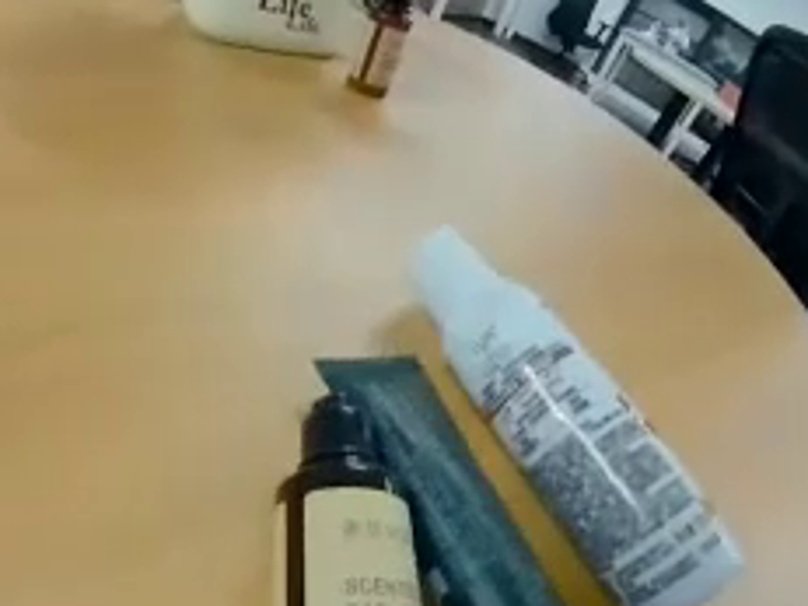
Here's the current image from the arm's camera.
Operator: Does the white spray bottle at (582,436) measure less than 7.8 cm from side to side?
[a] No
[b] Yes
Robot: [b] Yes
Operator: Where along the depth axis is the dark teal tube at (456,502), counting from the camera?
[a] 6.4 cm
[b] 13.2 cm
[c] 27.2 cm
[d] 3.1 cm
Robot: [b] 13.2 cm
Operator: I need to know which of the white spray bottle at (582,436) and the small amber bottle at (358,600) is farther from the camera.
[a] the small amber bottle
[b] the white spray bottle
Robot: [b] the white spray bottle
